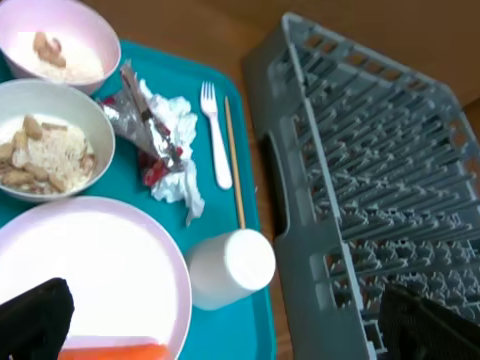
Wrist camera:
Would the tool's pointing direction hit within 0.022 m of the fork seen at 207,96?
No.

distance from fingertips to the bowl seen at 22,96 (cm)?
roughly 29.9 cm

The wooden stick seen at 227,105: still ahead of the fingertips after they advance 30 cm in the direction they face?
Yes.

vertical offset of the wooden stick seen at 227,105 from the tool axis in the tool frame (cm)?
You'd move 3.8 cm down.

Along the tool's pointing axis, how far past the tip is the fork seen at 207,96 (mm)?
394 mm in the pointing direction.

